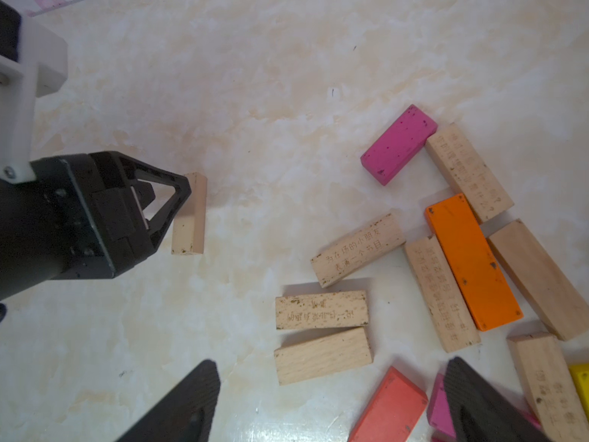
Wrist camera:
In a sideways sweep starting at the far left edge of the camera view, does the gripper line up with the orange block near (x=493, y=306) after or before its current spot? Return JSON.
Answer: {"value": "after"}
To slide the plain wooden block near (x=364, y=245) until it touches the orange block near (x=493, y=306), which way, left or right, must the plain wooden block near (x=364, y=245) be pushed as seen in the image? Return JSON.
Answer: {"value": "right"}
